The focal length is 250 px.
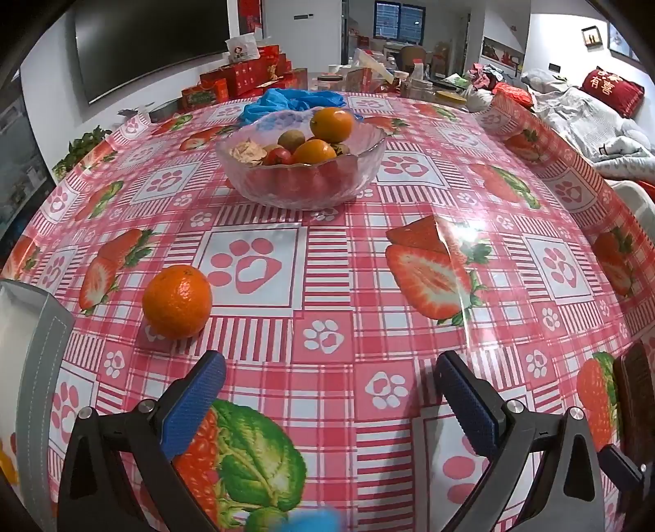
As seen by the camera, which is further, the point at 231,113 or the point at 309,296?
the point at 231,113

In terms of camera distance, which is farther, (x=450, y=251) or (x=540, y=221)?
(x=540, y=221)

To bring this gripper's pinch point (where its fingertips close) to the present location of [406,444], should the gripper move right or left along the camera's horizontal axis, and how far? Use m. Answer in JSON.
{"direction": "right", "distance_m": 0.035}

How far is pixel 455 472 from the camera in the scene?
0.082m

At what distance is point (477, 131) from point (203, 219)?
1.510 ft

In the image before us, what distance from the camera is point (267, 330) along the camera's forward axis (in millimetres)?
127

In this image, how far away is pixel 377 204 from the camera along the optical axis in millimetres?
189

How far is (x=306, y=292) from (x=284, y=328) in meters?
0.025

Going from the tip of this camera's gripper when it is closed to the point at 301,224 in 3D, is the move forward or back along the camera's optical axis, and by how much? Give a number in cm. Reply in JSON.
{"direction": "forward", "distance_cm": 4.5}

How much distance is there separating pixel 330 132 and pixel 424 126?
22.7 centimetres

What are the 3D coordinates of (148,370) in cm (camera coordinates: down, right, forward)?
(5.1, -10.2, 10.9)

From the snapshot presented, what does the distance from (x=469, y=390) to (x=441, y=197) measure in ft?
0.571

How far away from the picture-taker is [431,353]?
0.119 m

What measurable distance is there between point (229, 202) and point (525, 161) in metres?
0.426

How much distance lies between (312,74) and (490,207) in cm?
444.1

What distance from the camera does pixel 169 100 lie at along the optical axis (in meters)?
1.435

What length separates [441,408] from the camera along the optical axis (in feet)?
0.335

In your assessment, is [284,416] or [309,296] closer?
[284,416]

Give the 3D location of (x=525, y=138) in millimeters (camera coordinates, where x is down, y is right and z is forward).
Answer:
(-252, 349, 295)

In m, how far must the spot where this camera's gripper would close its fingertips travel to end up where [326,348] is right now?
0.009

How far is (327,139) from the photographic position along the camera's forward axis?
193 millimetres

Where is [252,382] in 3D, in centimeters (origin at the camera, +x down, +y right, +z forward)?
(4.9, -3.7, 11.0)

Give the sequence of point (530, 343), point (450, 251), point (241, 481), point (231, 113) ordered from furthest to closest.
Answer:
1. point (231, 113)
2. point (450, 251)
3. point (530, 343)
4. point (241, 481)

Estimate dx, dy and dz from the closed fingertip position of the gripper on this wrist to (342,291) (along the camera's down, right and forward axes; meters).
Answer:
(-0.028, 0.007, 0.011)

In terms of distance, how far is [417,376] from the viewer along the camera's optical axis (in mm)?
112

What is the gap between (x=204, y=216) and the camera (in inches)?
7.22

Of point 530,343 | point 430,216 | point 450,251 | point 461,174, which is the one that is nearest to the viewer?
point 530,343
